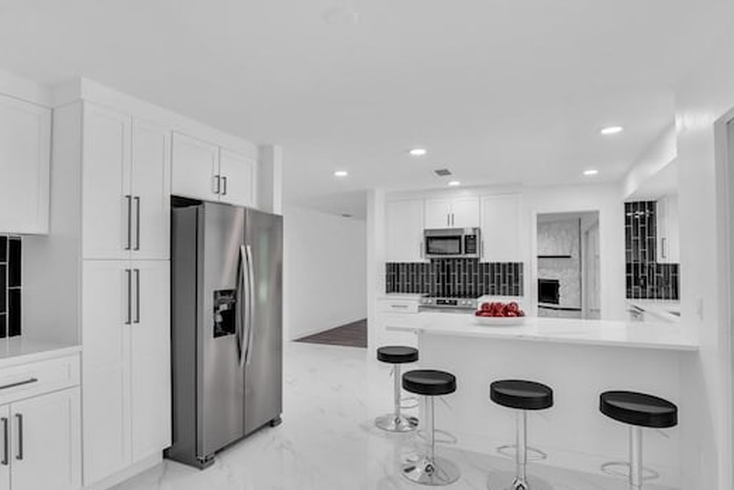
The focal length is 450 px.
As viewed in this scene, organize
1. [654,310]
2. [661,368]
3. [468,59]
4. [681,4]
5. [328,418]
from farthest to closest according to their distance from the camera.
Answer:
[654,310], [328,418], [661,368], [468,59], [681,4]

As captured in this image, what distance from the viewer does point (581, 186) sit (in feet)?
20.0

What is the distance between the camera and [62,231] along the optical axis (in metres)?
2.53

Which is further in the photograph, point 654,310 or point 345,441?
point 654,310

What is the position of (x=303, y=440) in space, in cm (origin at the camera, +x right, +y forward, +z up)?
(-49, 340, -149)

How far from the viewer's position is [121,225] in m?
2.71

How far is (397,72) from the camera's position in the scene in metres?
2.51

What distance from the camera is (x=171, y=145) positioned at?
3.09 metres

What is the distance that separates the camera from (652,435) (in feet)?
9.45

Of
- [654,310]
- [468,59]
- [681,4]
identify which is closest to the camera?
[681,4]

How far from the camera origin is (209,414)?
292cm

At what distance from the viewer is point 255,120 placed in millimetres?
3256

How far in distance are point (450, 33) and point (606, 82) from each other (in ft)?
3.86

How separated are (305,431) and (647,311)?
12.4ft

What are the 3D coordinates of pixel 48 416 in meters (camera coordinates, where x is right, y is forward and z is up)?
(-1.67, 2.27, -0.90)

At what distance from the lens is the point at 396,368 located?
385 centimetres

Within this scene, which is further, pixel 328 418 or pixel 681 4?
pixel 328 418

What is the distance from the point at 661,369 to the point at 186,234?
3.14 meters

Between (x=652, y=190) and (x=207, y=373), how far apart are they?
4.82 meters

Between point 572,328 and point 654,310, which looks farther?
point 654,310

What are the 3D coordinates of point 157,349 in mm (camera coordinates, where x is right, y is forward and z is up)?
(-1392, 2913, -694)

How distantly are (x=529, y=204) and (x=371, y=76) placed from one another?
4.30 m

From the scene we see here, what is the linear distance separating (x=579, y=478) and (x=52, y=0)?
147 inches
